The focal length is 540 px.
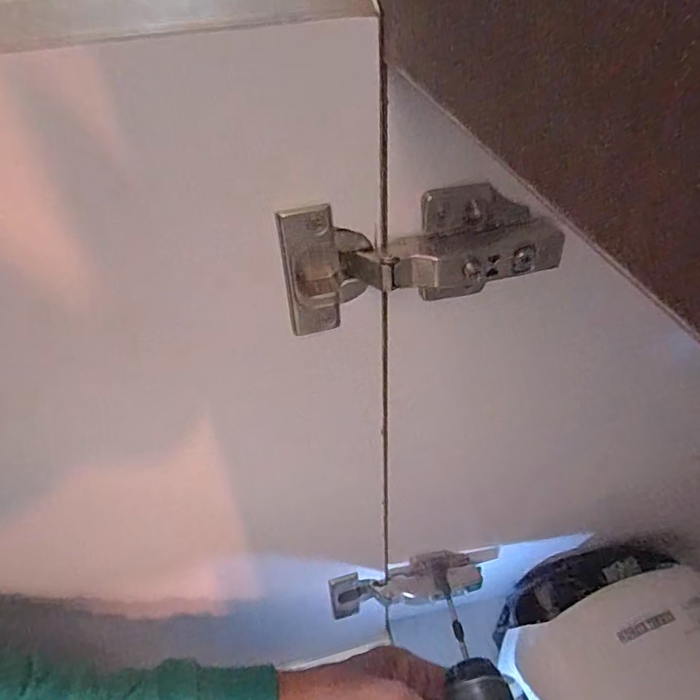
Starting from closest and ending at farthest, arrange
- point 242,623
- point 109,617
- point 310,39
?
point 310,39
point 109,617
point 242,623

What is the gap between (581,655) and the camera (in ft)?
1.240

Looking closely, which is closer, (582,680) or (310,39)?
(310,39)

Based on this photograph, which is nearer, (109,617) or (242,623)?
(109,617)

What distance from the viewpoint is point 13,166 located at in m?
0.183

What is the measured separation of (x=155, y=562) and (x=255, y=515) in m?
0.067

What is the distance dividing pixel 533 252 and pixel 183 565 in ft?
0.943

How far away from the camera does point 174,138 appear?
19.0cm

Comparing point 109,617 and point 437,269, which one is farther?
point 109,617

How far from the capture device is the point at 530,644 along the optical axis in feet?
1.292

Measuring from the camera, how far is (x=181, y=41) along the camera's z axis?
0.168 meters

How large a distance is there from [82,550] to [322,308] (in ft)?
0.691

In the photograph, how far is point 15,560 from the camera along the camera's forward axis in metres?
0.306

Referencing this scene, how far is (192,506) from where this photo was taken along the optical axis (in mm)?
329

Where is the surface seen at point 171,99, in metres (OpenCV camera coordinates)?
(-0.058, -0.082, 0.178)

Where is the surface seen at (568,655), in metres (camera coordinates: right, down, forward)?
(0.153, 0.213, 0.381)

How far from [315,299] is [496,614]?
1.179 feet

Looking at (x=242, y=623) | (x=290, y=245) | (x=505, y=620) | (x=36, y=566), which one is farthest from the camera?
(x=505, y=620)

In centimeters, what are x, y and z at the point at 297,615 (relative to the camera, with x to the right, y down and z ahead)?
(-4.1, 20.6, 42.1)

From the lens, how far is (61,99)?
0.556 ft

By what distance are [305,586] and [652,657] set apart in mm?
242

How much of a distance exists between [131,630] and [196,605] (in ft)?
0.152

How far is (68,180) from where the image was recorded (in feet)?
0.630
